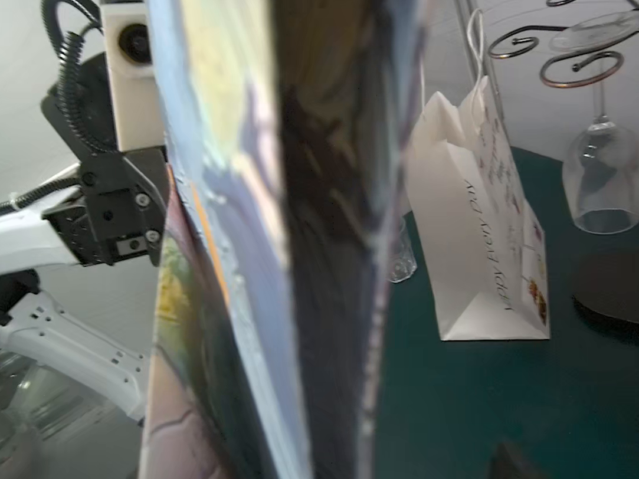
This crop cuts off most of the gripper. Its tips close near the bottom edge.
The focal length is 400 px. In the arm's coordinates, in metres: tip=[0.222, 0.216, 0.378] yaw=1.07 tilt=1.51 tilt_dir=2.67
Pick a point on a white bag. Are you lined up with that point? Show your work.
White bag: at (477, 223)
Spot straight below the gripper: below the picture
Offset right in the picture ≈ 0.110 m
Offset up in the picture ≈ 0.369 m
Picture right, in the arm's axes = (cos(yaw), sin(yaw)) = (cos(1.07), sin(1.07)) = (0.480, 0.877)
Picture up, in the arm's axes = (-sin(yaw), cos(yaw)) = (-0.877, 0.480)
Move = offset right × picture right + offset up × picture up = 0.110 × (0.480, 0.877) + 0.369 × (-0.877, 0.480) = (-0.271, 0.274) m
New position = tip + move = (0.222, 0.216) + (-0.271, 0.274) = (-0.049, 0.490) m
Distance to move = √((-0.271)² + 0.274²) = 0.385 m
Lined up (within 0.02 m)? 0.385 ≥ 0.02, so no
